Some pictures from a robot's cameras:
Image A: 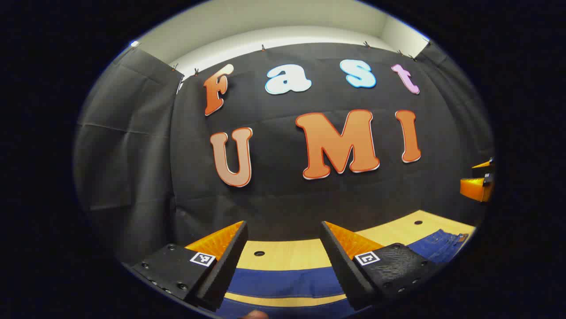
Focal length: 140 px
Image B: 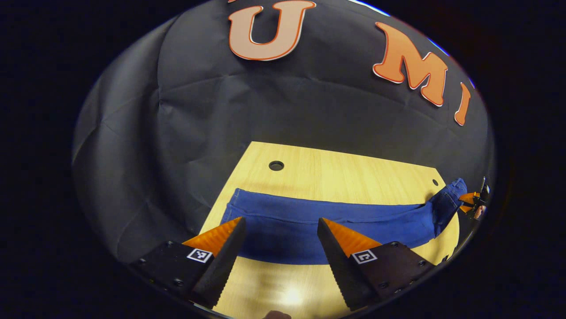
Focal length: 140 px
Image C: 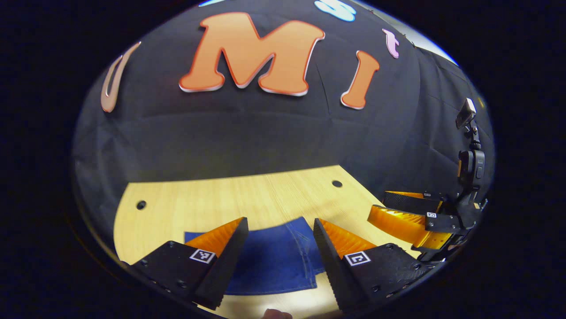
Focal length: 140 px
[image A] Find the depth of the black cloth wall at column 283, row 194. About 68.2 centimeters
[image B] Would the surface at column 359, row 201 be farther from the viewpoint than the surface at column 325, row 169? No
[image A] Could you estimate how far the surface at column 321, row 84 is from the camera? About 63.1 centimeters
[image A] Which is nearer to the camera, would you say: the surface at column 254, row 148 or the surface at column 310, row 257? The surface at column 310, row 257
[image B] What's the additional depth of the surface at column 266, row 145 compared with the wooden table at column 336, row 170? About 12.3 centimeters
